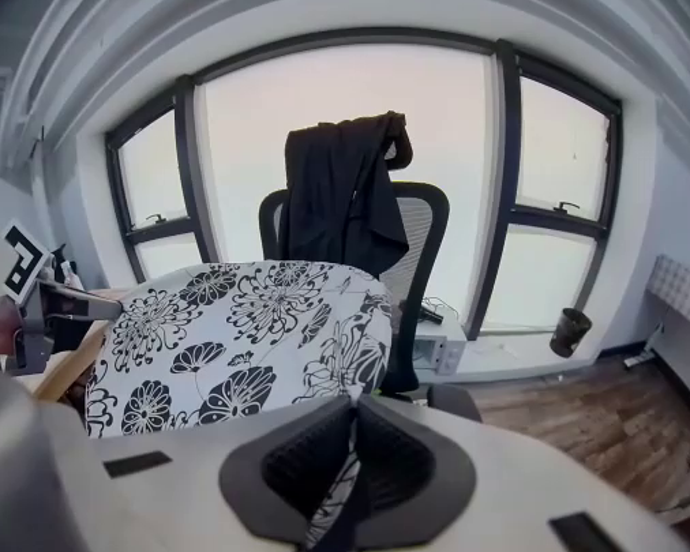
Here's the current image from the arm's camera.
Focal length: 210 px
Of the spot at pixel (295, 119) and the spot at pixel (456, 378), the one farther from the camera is the spot at pixel (456, 378).
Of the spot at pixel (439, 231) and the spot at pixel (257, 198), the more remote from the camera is the spot at pixel (257, 198).
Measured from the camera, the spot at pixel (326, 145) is 20.1 inches away.
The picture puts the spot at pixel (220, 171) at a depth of 36.6 inches.
